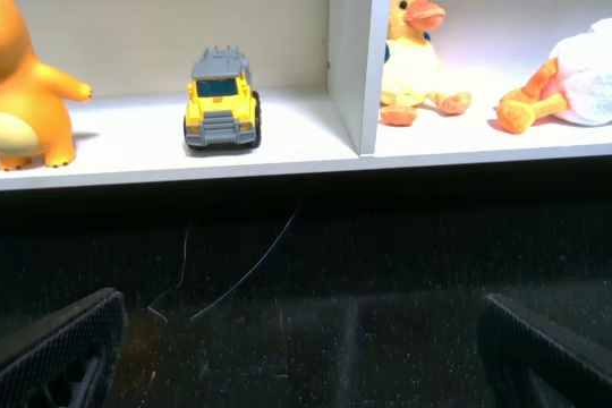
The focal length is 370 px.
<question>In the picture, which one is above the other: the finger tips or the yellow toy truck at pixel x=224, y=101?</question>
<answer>In the picture, the yellow toy truck at pixel x=224, y=101 is above the finger tips.</answer>
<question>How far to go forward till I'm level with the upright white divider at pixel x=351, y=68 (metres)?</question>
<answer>0.261 metres.</answer>
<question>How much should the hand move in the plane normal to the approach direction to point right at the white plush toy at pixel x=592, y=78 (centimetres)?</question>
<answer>To center the white plush toy at pixel x=592, y=78 on the tool axis, the gripper moves 23.9 centimetres to the right and 3.4 centimetres up.</answer>
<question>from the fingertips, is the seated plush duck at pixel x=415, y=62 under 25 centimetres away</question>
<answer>No</answer>
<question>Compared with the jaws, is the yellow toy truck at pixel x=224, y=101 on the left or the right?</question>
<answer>left</answer>
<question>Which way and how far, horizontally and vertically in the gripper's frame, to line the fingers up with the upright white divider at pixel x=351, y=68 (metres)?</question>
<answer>Move the gripper 0.046 metres to the right and 0.039 metres up.</answer>
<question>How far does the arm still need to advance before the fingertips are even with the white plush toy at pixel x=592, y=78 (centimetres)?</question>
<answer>Roughly 25.5 centimetres ahead of the tips.</answer>
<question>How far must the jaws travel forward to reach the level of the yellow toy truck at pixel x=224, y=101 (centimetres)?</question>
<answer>That'd be 22.0 centimetres.</answer>
